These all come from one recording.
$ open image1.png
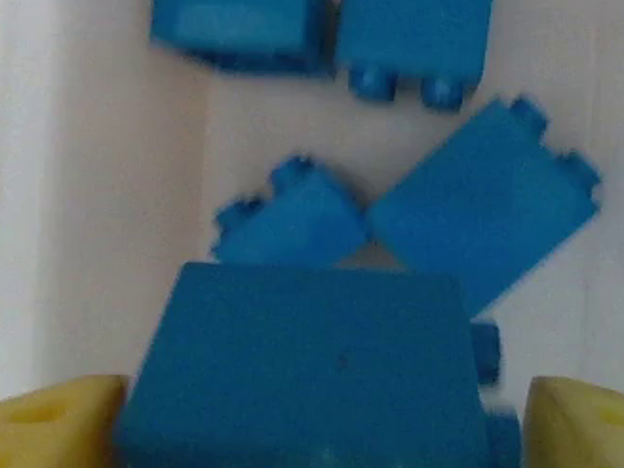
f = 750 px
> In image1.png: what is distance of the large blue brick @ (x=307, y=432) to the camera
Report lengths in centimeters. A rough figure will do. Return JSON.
{"estimate_cm": 8}
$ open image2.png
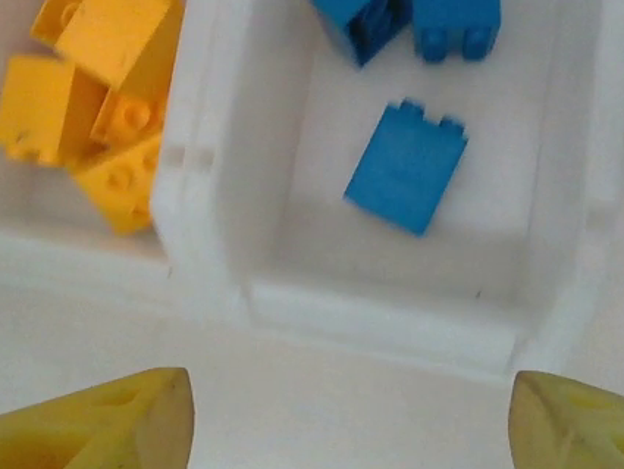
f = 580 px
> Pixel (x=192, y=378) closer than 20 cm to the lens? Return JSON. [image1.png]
{"estimate": true}
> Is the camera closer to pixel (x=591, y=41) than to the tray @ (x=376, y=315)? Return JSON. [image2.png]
{"estimate": true}
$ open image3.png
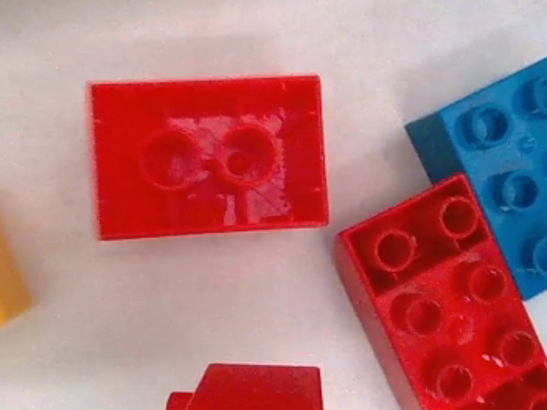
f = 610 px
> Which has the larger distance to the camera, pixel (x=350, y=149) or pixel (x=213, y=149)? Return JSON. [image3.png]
{"estimate": "pixel (x=350, y=149)"}
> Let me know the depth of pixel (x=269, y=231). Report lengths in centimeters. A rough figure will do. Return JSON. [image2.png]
{"estimate_cm": 23}
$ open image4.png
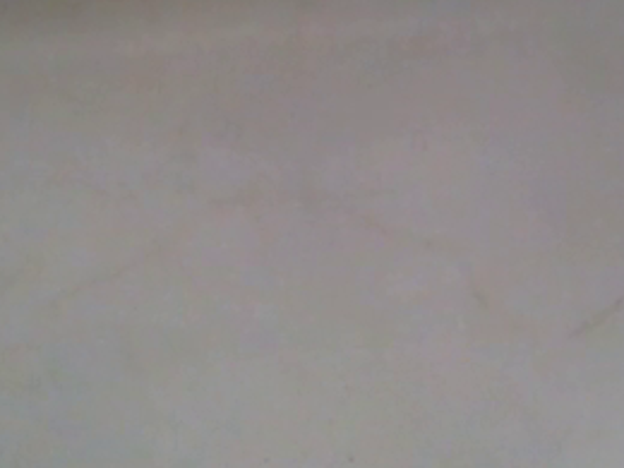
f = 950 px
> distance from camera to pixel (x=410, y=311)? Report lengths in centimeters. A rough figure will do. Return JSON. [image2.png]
{"estimate_cm": 19}
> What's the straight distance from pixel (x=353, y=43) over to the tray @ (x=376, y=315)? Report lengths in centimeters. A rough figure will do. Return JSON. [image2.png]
{"estimate_cm": 10}
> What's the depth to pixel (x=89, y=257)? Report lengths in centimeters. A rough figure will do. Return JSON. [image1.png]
{"estimate_cm": 14}
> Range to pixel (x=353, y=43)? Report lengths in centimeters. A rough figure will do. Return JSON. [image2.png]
{"estimate_cm": 21}
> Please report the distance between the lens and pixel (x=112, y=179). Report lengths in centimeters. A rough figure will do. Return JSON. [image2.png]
{"estimate_cm": 23}
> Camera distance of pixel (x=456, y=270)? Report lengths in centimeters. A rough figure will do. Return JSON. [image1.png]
{"estimate_cm": 16}
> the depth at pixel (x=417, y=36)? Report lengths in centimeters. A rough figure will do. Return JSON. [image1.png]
{"estimate_cm": 15}
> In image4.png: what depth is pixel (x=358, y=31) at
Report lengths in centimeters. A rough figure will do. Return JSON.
{"estimate_cm": 31}
